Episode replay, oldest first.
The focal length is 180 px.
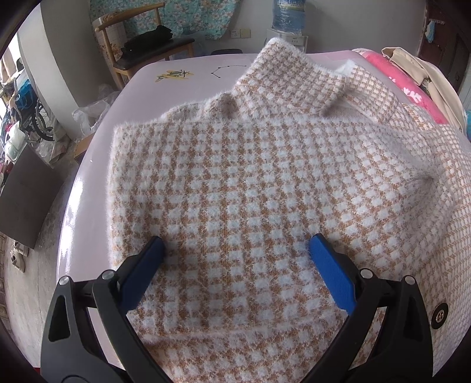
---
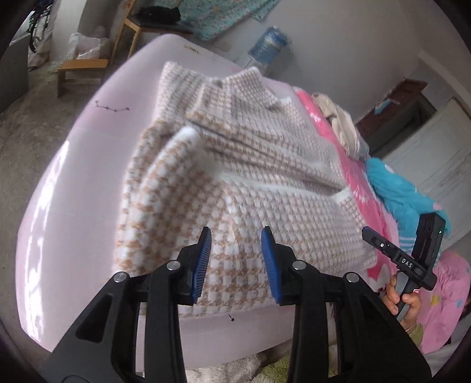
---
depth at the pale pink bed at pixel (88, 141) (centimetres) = 14.8
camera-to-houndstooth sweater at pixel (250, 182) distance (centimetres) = 22.3
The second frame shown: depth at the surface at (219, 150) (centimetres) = 22.8
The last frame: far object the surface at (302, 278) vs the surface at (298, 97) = surface at (298, 97)
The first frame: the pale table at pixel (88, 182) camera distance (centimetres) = 15.5
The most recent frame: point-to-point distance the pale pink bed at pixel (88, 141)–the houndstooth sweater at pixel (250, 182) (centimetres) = 20.5
